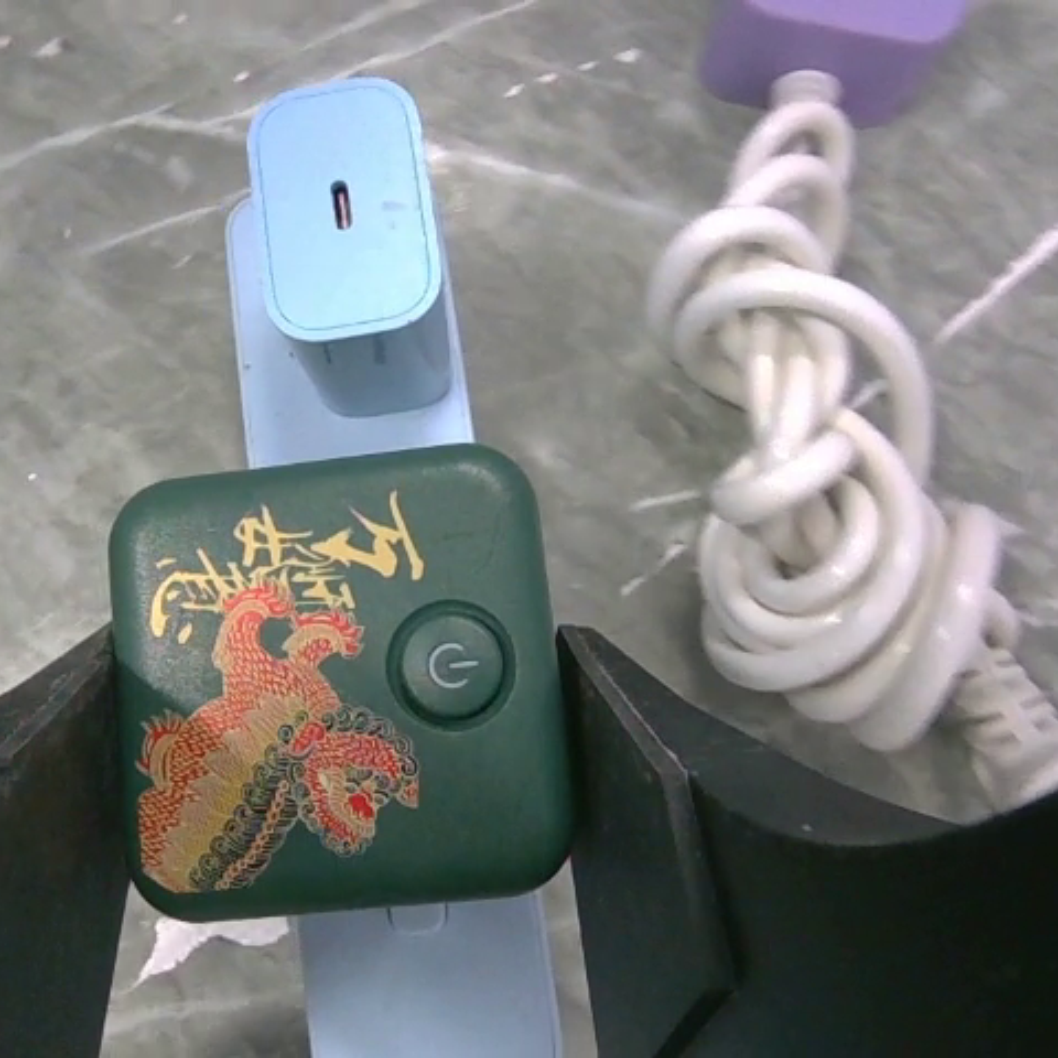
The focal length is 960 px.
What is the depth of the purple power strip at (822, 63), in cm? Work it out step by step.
Physical span ≈ 4.9 cm
Endpoints: (702, 63), (933, 63)
Span in pixels = 933 − 702 = 231 px
Distance from the camera = focal length × physical span / span in pixels = 960 × 4.9 / 231 = 20.4 cm
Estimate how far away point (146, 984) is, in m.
0.201
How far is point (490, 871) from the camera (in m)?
0.114
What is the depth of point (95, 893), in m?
0.115
